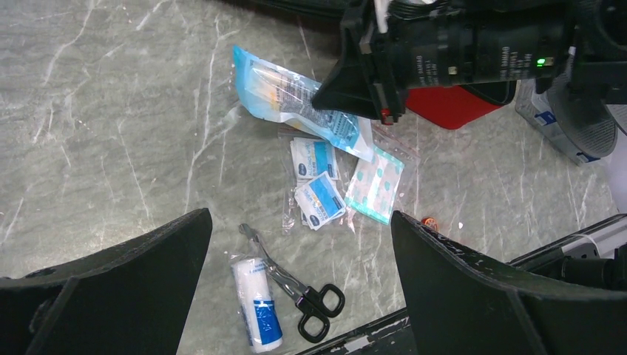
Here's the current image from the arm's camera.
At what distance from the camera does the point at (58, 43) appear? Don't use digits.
thirty centimetres
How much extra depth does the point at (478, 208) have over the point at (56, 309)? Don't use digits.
forty-one centimetres
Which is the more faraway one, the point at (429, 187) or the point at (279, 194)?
the point at (429, 187)
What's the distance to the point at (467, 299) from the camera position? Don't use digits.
eight centimetres
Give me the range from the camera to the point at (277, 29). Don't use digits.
forty centimetres
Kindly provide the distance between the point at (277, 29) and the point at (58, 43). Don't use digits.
twenty-three centimetres
